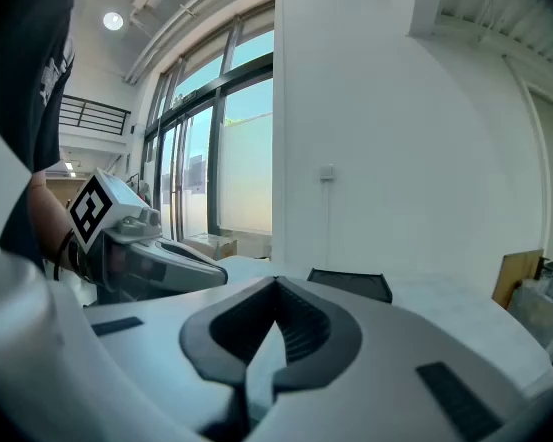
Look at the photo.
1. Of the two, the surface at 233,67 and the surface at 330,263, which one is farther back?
The surface at 233,67
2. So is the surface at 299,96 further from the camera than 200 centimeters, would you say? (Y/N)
N
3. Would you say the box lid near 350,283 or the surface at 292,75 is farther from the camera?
The surface at 292,75
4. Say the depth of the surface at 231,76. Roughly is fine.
About 132 centimeters
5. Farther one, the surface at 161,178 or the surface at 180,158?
The surface at 161,178
